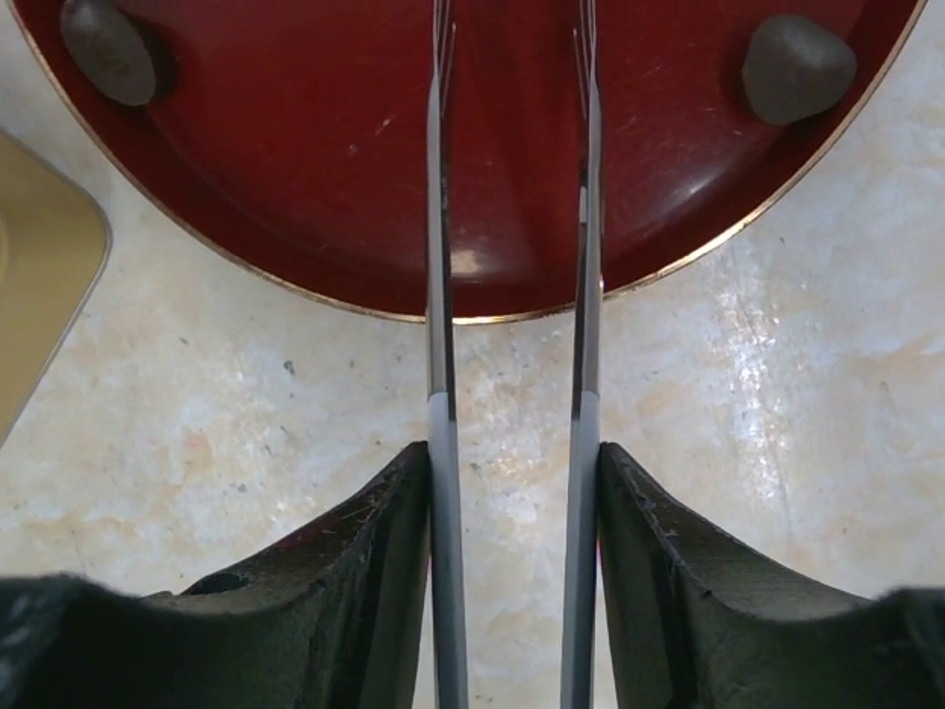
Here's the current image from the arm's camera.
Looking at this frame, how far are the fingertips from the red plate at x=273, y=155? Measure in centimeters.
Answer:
The fingertips are 16.0 centimeters from the red plate at x=273, y=155.
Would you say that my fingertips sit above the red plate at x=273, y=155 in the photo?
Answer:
No.
